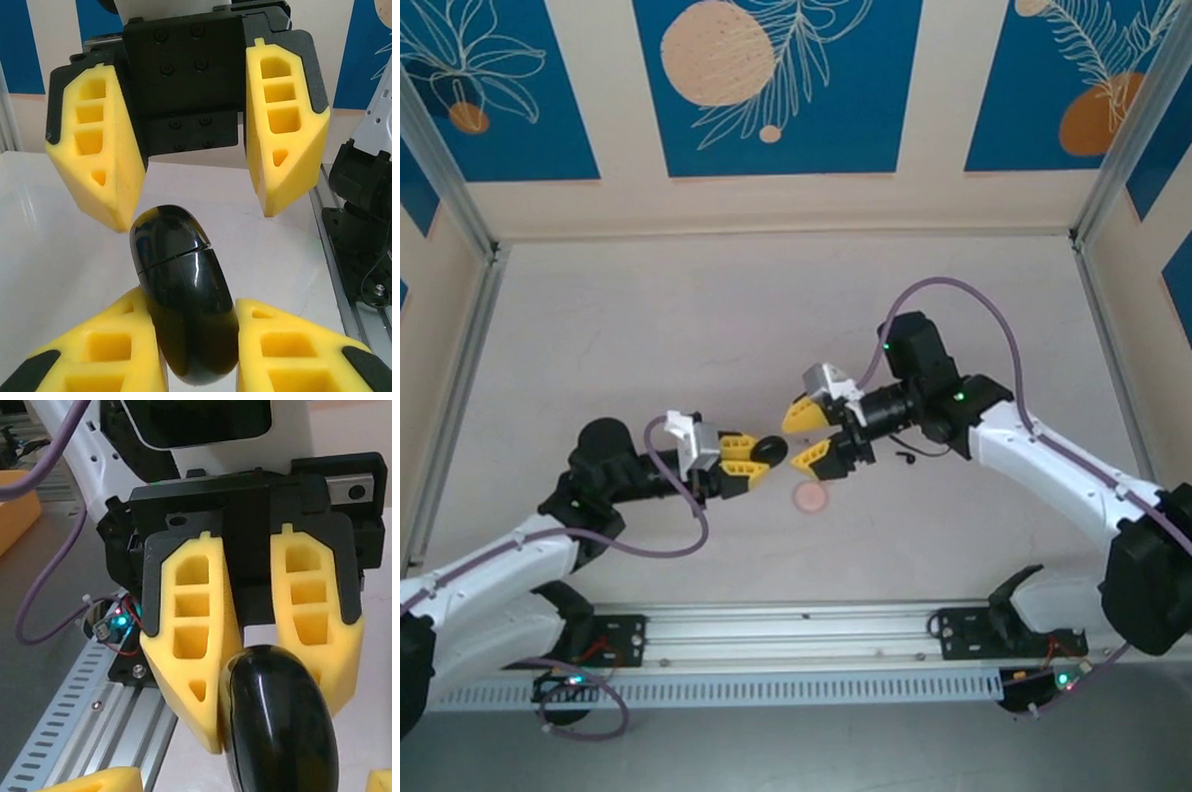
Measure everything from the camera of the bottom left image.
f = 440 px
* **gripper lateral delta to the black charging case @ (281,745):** 6 millimeters right
